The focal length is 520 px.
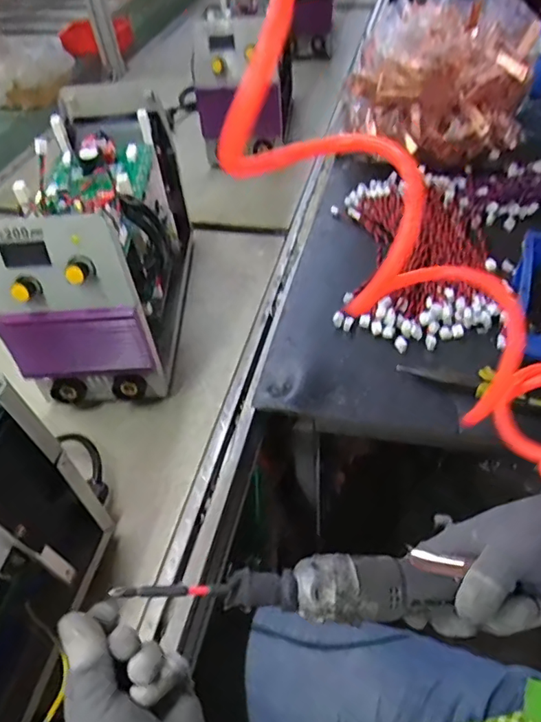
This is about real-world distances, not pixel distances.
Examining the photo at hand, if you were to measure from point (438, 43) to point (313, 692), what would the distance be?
2.827 feet

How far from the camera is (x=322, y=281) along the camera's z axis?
79.0cm

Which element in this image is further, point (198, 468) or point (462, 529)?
point (198, 468)

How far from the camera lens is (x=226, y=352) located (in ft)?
2.292

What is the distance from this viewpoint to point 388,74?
842 mm

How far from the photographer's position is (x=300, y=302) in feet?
2.429

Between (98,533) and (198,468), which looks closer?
(98,533)

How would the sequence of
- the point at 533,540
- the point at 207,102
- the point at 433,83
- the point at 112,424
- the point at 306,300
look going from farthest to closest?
the point at 207,102 > the point at 433,83 > the point at 306,300 > the point at 112,424 > the point at 533,540

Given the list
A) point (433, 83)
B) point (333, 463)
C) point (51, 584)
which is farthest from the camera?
point (333, 463)

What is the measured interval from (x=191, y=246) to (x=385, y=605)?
0.659 m

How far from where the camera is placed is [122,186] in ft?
1.852

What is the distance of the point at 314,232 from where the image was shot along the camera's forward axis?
85.7cm

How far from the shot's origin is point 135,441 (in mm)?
592

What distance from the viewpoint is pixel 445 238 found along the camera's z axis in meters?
0.765

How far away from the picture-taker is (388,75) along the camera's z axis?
84.7 centimetres

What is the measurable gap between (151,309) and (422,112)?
1.784ft

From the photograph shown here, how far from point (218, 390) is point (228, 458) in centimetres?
9.8

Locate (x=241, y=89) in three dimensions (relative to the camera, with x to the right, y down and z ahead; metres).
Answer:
(-0.011, -0.108, 0.212)

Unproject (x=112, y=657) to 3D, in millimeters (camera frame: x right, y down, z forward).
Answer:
(-101, 190, 329)

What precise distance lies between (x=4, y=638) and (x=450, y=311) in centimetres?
58.3

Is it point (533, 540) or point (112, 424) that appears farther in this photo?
point (112, 424)

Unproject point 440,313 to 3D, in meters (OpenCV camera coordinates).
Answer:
(0.218, -0.060, 0.668)

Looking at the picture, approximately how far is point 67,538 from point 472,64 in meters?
0.827
